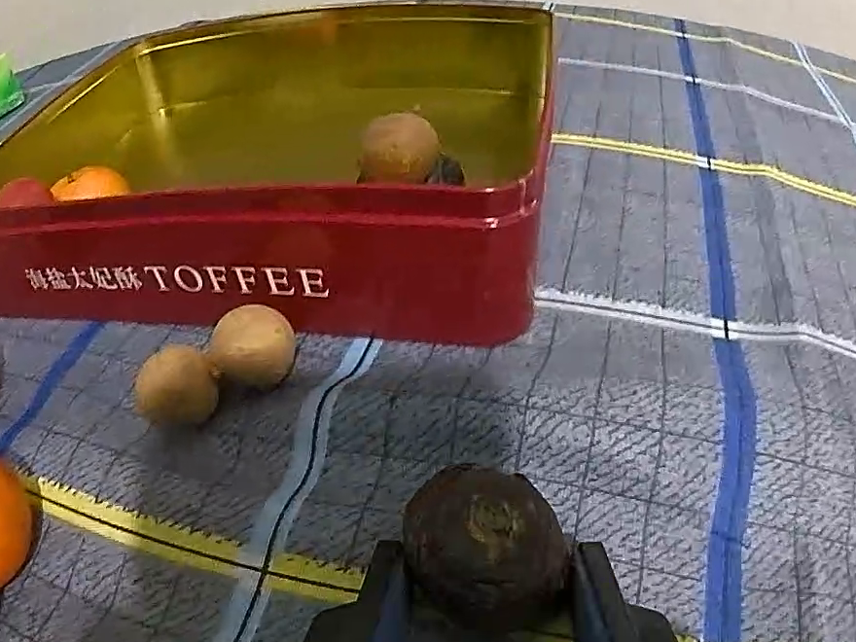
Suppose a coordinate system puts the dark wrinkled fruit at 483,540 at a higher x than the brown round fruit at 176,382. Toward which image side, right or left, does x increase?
right
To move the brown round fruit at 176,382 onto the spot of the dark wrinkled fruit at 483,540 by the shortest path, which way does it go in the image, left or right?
right
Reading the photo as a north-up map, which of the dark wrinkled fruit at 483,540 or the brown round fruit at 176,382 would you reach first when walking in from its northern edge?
the brown round fruit
